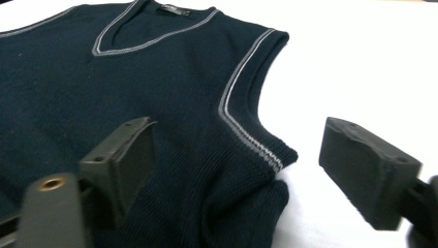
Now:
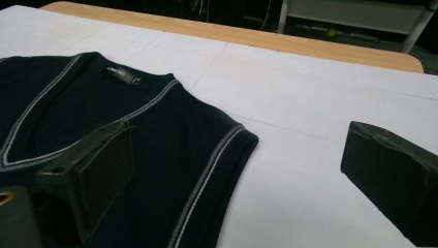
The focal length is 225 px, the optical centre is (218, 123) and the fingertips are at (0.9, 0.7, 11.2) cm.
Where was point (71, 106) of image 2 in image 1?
[138, 27]
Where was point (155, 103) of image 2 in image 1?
[204, 23]
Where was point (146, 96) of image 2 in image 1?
[195, 21]
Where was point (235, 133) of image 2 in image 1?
[268, 33]
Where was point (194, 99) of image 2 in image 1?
[234, 19]
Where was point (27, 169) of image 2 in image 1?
[115, 55]
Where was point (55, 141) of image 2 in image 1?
[131, 42]
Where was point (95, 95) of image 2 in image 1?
[155, 21]
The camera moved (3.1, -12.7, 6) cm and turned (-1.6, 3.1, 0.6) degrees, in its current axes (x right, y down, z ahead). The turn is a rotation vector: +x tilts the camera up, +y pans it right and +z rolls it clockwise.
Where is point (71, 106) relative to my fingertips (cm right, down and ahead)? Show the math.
Match in image 1: (138, 27)
Lens distortion: small
Without the rotation = (138, 27) rotated by (1.6, -3.1, -0.6) degrees = (122, 18)
Parallax in y = 18 - 106 = -88 px
Pixels from centre = 18 - 123 = -105 px
Depth = (focal length * move down - pixels from centre * move ahead) / parallax = (225 * (-12.7) - (-105) * 6) / (-88) = (-2857.5 - (-630)) / (-88) = -2227.5 / (-88) = 25.3 cm
Right of the camera = (x - centre x) * depth / focal length = (71 - 218) * 25.3 / 225 = -16.5 cm
Down from the camera = (y - centre y) * depth / focal length = (106 - 123) * 25.3 / 225 = -1.9 cm
From the fingertips = (right, down, depth) - fingertips = (-16.5, -1.9, 25.3) - (0.9, 0.7, 11.2) = (-17.4, -2.6, 14.1) cm
Between the fingers? no
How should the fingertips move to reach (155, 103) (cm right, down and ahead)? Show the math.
Match in image 1: (204, 23)
Lens distortion: small
Without the rotation = (204, 23) rotated by (1.6, -3.1, -0.6) degrees = (190, 15)
Parallax in y = 15 - 103 = -88 px
Pixels from centre = 15 - 123 = -108 px
Depth = (focal length * move down - pixels from centre * move ahead) / parallax = (225 * (-12.7) - (-108) * 6) / (-88) = (-2857.5 - (-648)) / (-88) = -2209.5 / (-88) = 25.1 cm
Right of the camera = (x - centre x) * depth / focal length = (155 - 218) * 25.1 / 225 = -7.0 cm
Down from the camera = (y - centre y) * depth / focal length = (103 - 123) * 25.1 / 225 = -2.2 cm
From the fingertips = (right, down, depth) - fingertips = (-7.0, -2.2, 25.1) - (0.9, 0.7, 11.2) = (-7.9, -2.9, 13.9) cm
Between the fingers? no
